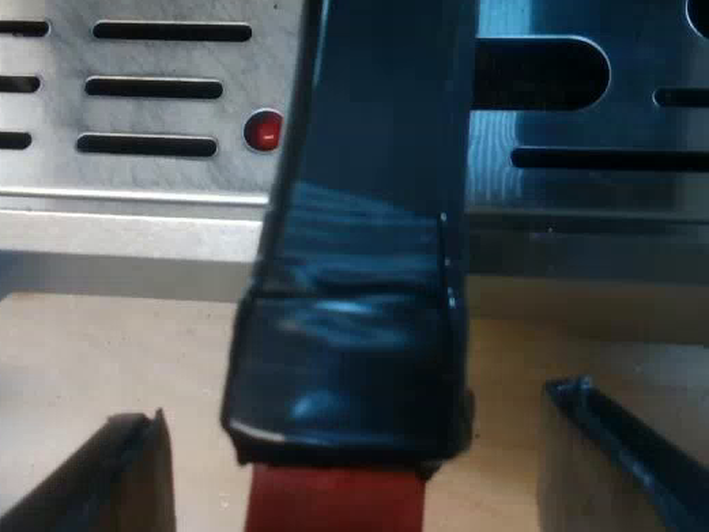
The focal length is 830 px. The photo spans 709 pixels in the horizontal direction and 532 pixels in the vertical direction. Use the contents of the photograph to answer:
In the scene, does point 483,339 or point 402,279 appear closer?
point 402,279

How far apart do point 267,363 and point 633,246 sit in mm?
130

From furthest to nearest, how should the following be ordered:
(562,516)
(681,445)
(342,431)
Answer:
(681,445), (562,516), (342,431)

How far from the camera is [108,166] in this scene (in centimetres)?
21.1

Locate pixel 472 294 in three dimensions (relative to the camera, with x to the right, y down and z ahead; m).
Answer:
(0.030, 0.007, 0.214)

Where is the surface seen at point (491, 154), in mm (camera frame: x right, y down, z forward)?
(33, -27, 201)

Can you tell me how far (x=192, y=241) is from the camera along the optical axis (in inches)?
8.22

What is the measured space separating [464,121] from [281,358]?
0.036m

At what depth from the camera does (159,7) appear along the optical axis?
21.9cm

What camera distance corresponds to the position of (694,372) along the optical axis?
0.241 meters

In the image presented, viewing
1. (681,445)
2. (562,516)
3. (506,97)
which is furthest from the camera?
(681,445)

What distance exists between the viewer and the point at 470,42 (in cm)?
10.3

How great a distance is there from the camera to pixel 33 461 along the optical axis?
25.4cm

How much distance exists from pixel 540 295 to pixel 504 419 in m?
0.049

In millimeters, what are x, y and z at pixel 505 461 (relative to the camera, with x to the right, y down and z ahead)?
(43, 57, 241)

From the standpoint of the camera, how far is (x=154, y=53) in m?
0.216

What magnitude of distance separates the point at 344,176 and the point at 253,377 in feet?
0.085

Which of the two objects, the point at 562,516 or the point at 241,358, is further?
the point at 562,516

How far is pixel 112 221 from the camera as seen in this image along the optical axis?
210 mm

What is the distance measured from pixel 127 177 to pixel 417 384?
142 millimetres

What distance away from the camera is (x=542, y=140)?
0.201 meters

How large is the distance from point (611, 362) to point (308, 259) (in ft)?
0.566

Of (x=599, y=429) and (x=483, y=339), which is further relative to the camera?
(x=483, y=339)
